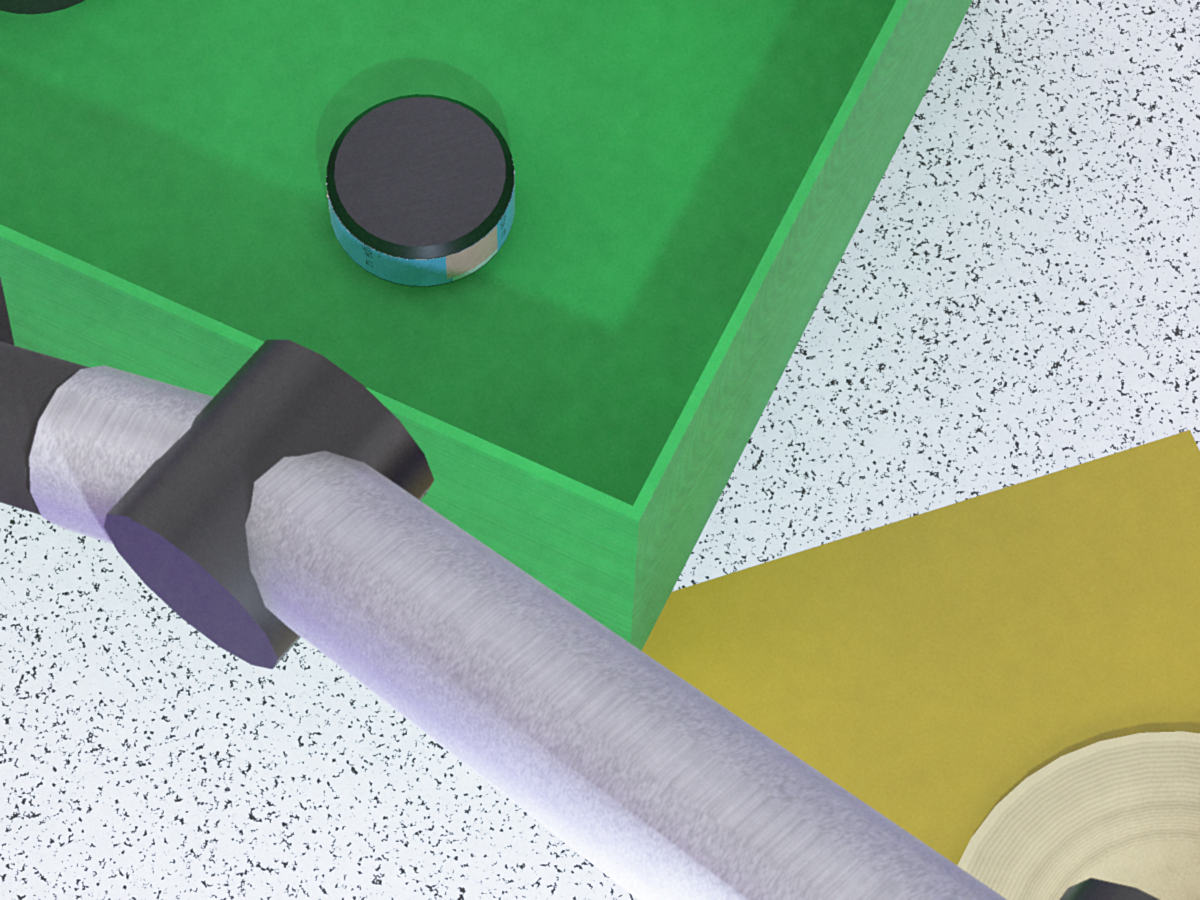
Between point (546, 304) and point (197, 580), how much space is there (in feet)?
1.814

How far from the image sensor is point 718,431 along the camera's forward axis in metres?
1.340

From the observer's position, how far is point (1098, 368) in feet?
4.786

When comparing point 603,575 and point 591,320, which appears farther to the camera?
point 591,320

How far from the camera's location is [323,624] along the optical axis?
2.916 feet

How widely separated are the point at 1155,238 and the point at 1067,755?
26.4 cm

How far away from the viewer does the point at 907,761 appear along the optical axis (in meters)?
1.379

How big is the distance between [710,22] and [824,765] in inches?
14.62

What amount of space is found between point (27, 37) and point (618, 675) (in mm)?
798

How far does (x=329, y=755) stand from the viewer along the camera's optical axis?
137.6cm

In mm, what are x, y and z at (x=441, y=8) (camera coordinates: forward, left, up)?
(1529, 75, 209)

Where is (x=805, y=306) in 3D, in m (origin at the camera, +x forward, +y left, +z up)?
(1.433, -0.091, 0.064)

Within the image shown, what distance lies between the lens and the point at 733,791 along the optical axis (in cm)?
76.5

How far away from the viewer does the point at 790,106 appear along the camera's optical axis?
4.953 feet

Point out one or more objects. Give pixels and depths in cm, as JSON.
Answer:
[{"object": "can", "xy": [421, 190], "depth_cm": 144.8}]

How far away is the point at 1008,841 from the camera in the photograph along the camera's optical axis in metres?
1.350

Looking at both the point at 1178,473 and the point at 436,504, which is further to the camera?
the point at 1178,473

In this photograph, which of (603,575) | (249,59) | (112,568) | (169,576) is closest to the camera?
(169,576)
